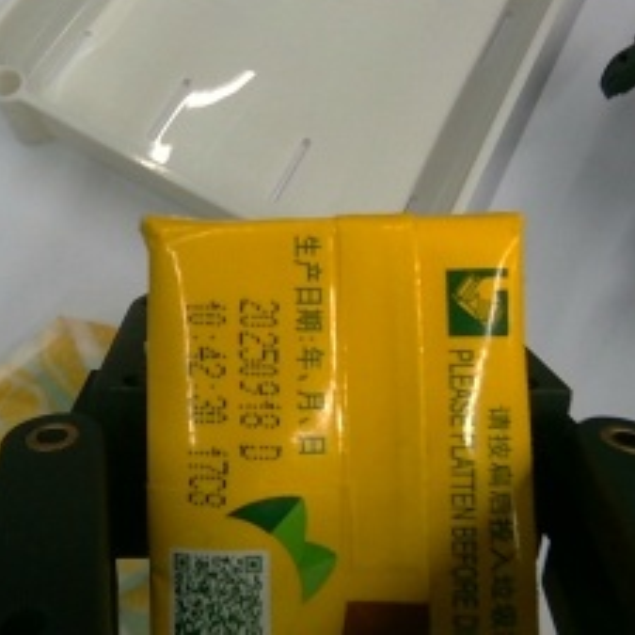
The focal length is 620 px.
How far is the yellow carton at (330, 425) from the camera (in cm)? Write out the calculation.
True span ≈ 4.3 cm
Endpoints: (150, 428), (528, 423)
Span in the image = √((528 - 150)² + (428 - 423)²) = 378 px
Distance = focal length × true span / span in the image = 620 × 4.3 / 378 = 7.1 cm
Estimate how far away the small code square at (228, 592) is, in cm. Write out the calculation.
True span ≈ 1.0 cm
Endpoints: (173, 592), (266, 592)
Span in the image = 266 - 173 = 93 px
Distance = focal length × true span / span in the image = 620 × 1.0 / 93 = 6.7 cm
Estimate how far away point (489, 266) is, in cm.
7.1
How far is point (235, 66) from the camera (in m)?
0.297
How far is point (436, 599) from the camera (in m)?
0.068
